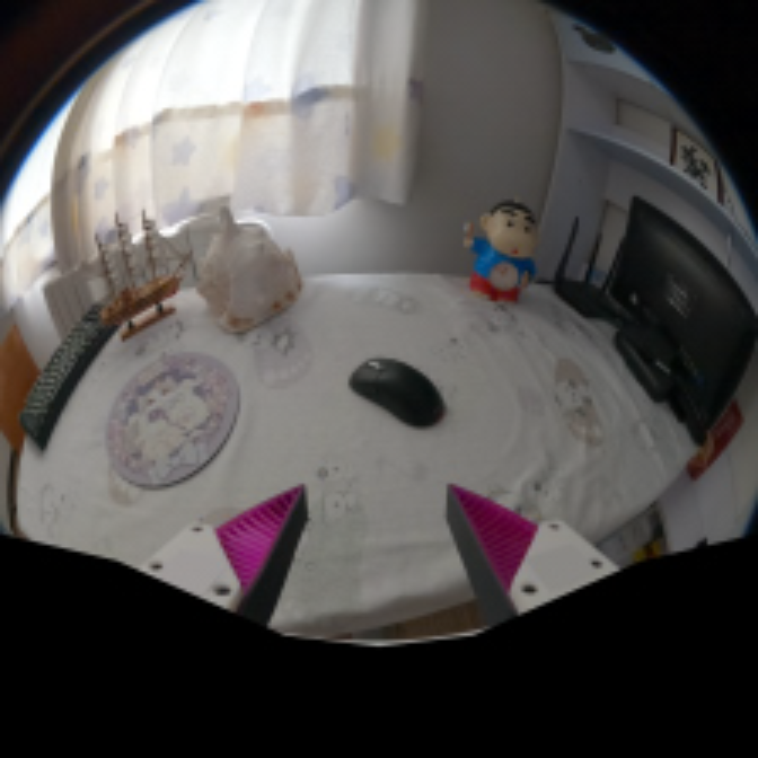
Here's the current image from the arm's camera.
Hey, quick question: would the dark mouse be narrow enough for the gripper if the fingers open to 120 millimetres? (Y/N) Y
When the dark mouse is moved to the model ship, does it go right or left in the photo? Left
